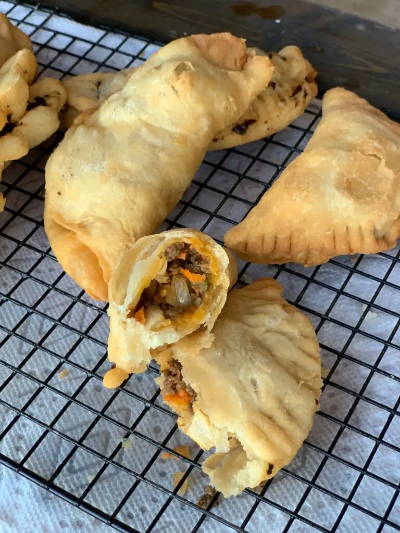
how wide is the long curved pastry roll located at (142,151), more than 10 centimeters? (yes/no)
no
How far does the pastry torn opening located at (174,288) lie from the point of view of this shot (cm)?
39.7
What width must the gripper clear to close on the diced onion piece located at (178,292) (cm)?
0.9
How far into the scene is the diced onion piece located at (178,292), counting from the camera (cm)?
39.7
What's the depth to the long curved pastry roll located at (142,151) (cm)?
44.3
